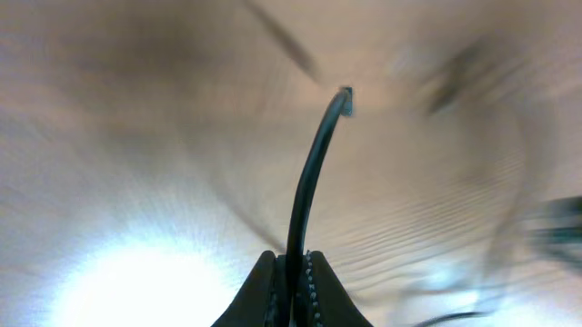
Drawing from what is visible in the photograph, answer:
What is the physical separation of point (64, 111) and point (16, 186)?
0.05 m

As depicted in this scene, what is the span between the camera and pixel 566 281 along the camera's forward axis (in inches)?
18.48

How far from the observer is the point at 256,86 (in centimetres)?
24.3

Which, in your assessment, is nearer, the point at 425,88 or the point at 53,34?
the point at 53,34

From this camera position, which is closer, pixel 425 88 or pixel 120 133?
pixel 120 133

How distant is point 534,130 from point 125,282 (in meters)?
0.55

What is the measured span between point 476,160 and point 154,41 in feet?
1.25

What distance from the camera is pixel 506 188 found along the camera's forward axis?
0.40 metres

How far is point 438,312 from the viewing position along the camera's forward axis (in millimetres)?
336

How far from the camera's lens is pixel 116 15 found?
0.653 feet

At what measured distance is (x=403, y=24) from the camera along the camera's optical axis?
318 millimetres

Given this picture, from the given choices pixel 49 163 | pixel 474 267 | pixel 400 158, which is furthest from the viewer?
pixel 474 267

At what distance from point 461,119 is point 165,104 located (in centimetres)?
33.2

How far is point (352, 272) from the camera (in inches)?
11.16

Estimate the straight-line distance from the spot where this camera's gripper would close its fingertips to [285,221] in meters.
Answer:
0.16

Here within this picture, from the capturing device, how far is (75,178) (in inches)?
7.37

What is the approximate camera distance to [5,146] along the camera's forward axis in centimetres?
17.2

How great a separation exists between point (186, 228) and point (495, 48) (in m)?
0.44

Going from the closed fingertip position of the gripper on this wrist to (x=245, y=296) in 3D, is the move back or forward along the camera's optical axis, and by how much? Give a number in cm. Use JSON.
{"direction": "back", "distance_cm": 3.1}

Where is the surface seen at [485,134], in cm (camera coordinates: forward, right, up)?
(38.1, 24.9, 3.8)

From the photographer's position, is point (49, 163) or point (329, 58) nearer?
point (49, 163)

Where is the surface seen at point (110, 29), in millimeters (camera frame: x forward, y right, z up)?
(197, -123, 91)

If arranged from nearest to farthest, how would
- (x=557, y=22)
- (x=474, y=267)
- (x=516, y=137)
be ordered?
(x=474, y=267), (x=516, y=137), (x=557, y=22)

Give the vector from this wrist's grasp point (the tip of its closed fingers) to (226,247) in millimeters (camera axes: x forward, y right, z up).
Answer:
(135, -51, -31)

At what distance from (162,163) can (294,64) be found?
137 mm

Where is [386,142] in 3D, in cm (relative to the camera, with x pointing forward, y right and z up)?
(30.4, 9.5, 2.2)

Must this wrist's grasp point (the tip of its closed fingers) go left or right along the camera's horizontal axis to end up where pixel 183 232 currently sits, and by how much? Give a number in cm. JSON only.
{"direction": "left", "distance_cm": 8.0}
